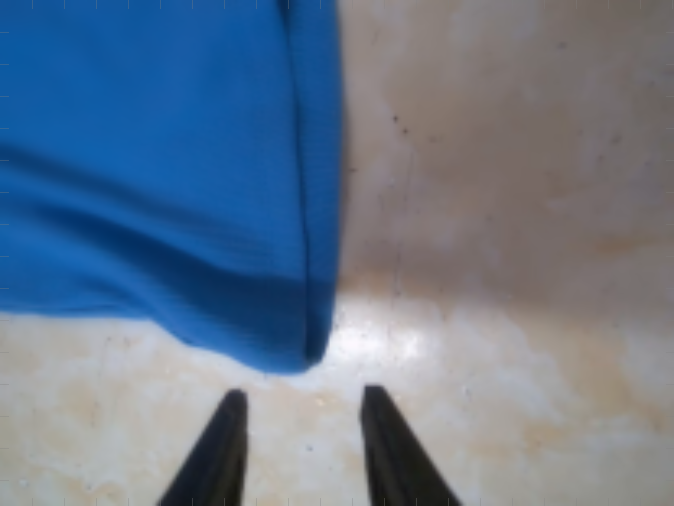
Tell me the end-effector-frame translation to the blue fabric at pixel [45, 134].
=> 4.2 in to the left, then 2.1 in up, then 3.4 in forward
